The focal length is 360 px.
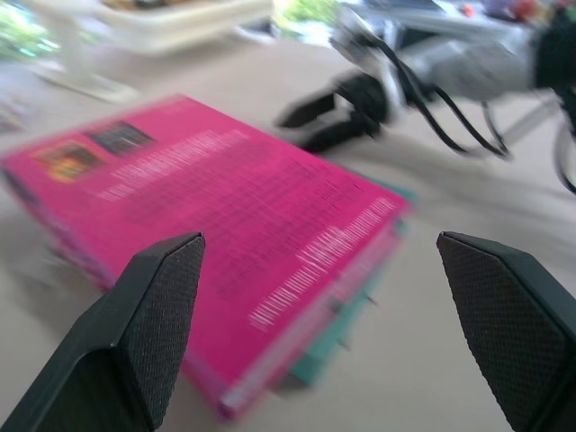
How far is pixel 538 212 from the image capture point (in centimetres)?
30.5

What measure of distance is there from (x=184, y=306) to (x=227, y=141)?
199 mm

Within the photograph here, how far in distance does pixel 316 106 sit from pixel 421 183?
0.433 ft

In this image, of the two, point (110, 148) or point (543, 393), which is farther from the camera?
point (110, 148)

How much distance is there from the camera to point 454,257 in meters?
0.092

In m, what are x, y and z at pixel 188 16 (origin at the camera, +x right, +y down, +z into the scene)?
(-0.124, -0.252, 0.437)

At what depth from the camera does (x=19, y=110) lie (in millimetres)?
385

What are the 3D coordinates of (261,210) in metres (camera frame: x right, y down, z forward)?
(-0.016, -0.005, 0.210)

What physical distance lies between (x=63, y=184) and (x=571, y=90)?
397mm

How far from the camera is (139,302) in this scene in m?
0.064

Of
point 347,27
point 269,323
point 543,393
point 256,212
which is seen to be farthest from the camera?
point 347,27

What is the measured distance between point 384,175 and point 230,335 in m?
0.233

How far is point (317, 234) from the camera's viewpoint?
0.196 m

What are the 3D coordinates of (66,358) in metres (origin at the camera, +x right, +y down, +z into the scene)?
(-0.035, 0.022, 0.055)

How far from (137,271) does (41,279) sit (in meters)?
0.199

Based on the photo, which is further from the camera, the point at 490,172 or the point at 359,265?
the point at 490,172

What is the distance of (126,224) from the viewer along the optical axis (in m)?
0.199

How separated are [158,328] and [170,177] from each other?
177mm

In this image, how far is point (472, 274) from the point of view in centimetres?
8.4

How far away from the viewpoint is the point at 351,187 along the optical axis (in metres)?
0.228

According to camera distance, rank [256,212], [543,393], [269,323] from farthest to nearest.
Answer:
[256,212], [269,323], [543,393]

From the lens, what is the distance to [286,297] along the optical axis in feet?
0.536
